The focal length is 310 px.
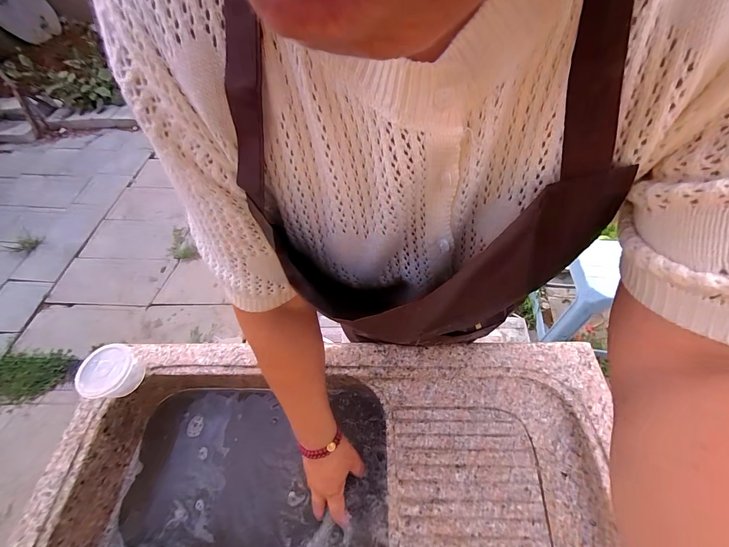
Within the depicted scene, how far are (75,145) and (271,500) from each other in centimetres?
246.9

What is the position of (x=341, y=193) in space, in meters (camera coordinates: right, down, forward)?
(-0.015, -0.050, 0.193)

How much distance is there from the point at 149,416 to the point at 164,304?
1180 millimetres

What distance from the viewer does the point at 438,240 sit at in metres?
0.216

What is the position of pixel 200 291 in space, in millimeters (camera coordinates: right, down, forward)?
(-834, 91, 1558)

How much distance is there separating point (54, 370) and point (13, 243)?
2.643 feet

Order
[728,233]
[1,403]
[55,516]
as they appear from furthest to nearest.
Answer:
[1,403] > [55,516] > [728,233]

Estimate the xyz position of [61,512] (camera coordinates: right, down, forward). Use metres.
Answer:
(-0.395, 0.312, 0.400)

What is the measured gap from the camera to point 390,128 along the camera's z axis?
0.162 metres

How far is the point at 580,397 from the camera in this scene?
0.423 metres

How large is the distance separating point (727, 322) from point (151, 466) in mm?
699

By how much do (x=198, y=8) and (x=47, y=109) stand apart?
2.721 meters

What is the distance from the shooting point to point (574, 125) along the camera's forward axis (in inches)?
5.53

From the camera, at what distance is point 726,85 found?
11.7 centimetres

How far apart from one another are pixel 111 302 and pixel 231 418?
144.7cm

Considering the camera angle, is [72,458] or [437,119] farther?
[72,458]

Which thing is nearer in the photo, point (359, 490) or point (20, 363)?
point (359, 490)

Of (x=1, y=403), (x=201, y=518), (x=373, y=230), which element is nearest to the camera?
(x=373, y=230)

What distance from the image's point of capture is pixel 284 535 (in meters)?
0.448

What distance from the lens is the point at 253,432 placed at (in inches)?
20.47

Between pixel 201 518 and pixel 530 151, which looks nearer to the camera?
pixel 530 151

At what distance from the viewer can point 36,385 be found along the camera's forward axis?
134.4 centimetres

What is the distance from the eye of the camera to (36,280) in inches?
63.50
